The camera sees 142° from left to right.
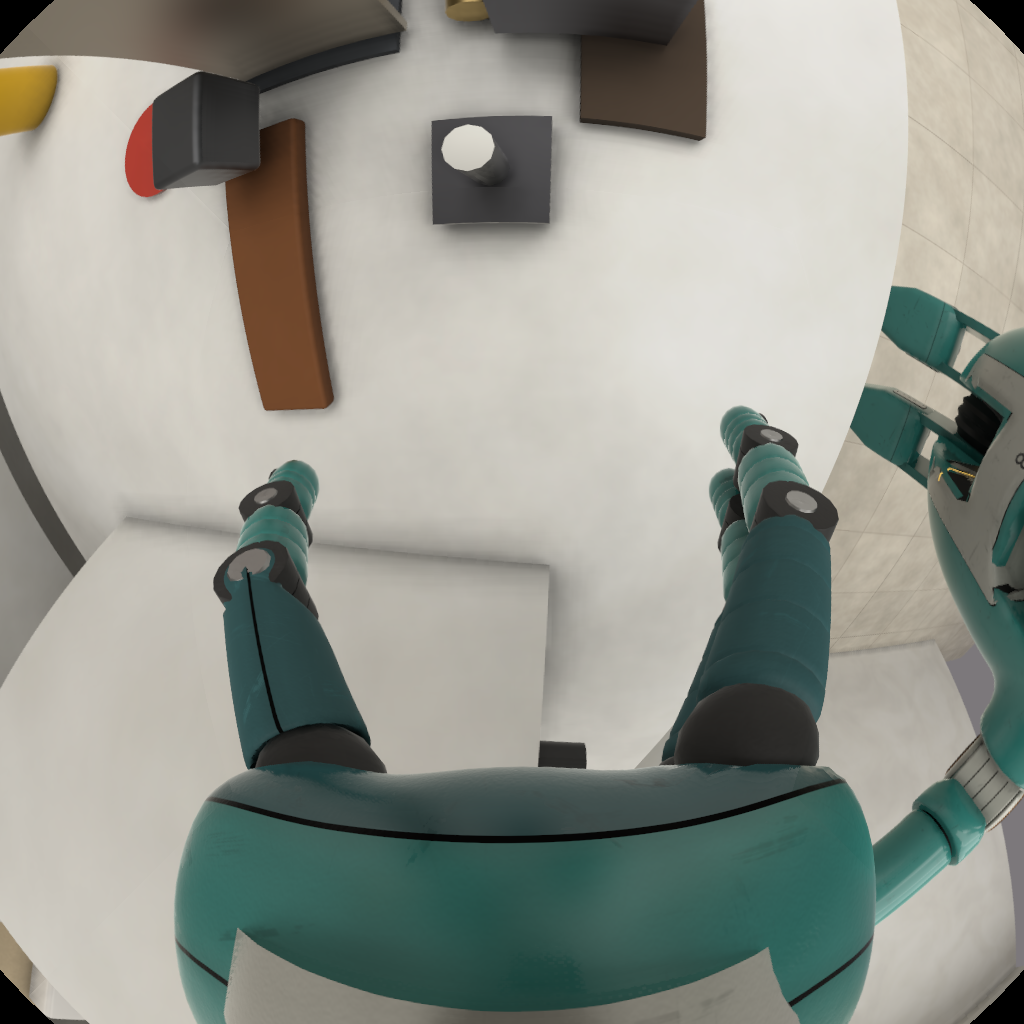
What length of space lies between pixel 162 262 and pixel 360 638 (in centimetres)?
30.7

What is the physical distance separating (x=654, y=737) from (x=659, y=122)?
669 millimetres

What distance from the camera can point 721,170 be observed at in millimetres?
138

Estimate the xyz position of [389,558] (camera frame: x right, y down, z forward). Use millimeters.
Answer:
(-97, 37, 317)

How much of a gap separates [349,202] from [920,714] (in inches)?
127.62

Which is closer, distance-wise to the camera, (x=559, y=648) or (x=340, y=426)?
(x=340, y=426)

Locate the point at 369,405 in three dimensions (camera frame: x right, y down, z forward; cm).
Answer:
(-9.0, -6.7, 24.4)

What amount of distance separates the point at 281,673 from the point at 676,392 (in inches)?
9.09

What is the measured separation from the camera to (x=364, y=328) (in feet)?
0.698

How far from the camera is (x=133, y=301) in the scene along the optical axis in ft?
0.635

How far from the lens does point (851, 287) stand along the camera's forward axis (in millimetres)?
158

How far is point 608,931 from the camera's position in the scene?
0.017 meters

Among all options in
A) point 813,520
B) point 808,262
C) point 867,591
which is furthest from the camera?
point 867,591

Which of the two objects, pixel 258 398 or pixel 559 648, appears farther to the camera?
pixel 559 648

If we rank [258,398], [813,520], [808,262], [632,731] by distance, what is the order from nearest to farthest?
[813,520] → [808,262] → [258,398] → [632,731]

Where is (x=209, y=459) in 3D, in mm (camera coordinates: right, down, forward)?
(-255, -44, 283)

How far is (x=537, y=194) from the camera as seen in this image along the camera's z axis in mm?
147

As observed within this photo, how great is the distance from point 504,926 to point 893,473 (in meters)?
1.914

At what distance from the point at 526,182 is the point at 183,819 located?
380mm

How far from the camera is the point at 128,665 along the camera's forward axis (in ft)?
0.684

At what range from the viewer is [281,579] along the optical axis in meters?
0.077

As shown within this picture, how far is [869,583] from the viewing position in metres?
1.531

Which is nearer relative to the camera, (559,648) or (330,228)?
(330,228)
